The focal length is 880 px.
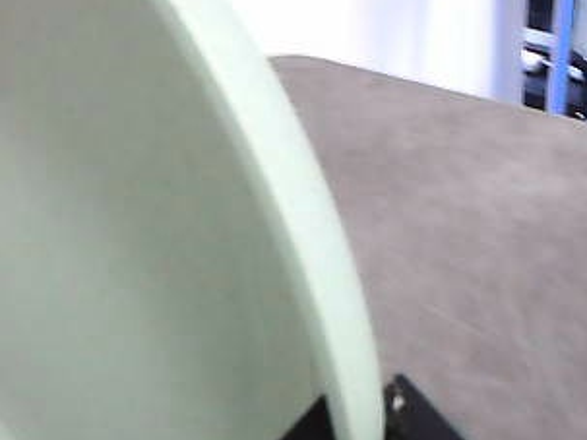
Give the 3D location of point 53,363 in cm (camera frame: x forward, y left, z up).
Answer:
(18.4, 4.8, -2.9)

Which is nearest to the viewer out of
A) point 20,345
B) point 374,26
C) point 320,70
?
point 20,345

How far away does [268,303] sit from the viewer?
0.133 meters

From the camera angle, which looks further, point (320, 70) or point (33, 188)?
point (320, 70)

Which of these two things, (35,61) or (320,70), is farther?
(320,70)

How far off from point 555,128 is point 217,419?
64.0 cm

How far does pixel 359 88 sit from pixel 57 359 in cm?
68.6

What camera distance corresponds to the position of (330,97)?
2.708 ft

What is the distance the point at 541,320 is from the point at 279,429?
41.5 cm

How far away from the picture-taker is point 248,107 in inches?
3.59

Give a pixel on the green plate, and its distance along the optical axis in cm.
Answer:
(28,208), 16.9 cm

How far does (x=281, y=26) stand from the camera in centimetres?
95.7

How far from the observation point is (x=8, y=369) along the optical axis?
7.66 inches

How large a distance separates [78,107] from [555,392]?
394 mm

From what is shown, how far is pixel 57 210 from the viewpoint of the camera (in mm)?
164

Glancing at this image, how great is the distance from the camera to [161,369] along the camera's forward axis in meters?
0.164

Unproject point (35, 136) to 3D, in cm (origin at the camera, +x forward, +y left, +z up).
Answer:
(15.9, 4.5, 1.5)

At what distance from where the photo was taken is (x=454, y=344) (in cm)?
52.0
